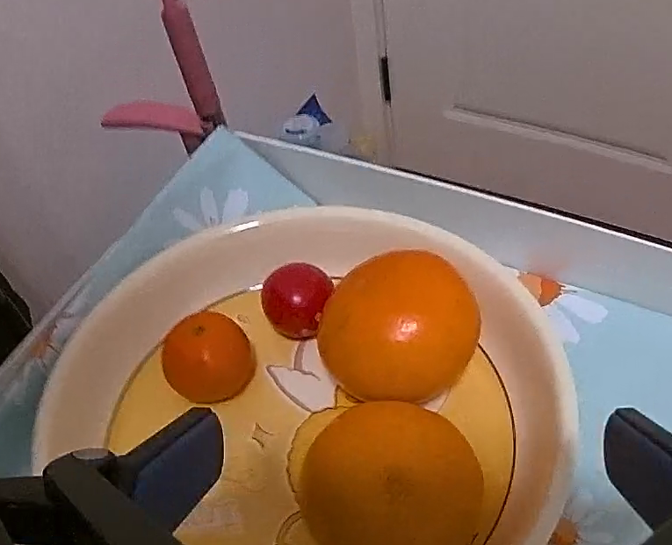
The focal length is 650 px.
**Camera-to-small tangerine range?**
Looks like 249 mm.

**Checking: how far is point x=166, y=455 from my camera right now?**
It's roughly 110 mm from the lens.

